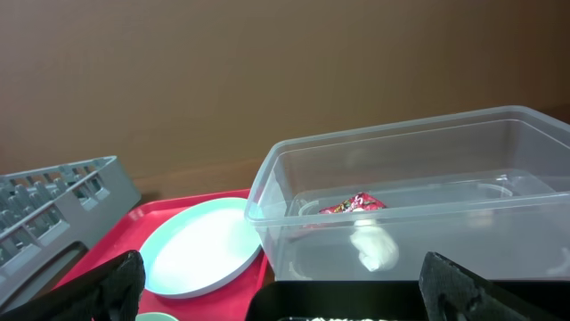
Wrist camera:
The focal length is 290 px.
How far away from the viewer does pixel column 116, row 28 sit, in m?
0.563 metres.
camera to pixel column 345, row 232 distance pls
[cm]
It's 24.3 centimetres away.
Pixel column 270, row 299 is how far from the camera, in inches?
The camera is 10.5 inches from pixel column 270, row 299.
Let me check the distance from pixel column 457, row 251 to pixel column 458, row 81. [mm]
413 millimetres or so.
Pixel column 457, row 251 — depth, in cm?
The camera is 22.7 centimetres from pixel column 457, row 251.
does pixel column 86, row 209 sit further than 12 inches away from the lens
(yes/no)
yes
